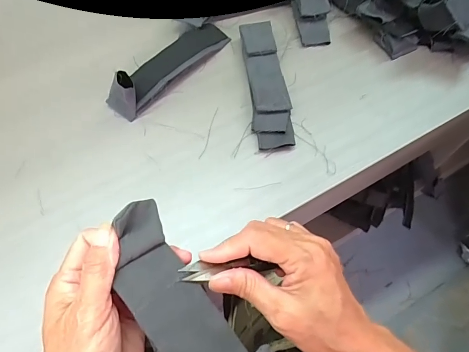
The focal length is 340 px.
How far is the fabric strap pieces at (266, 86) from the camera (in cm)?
44.7
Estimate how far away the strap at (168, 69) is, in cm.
45.8
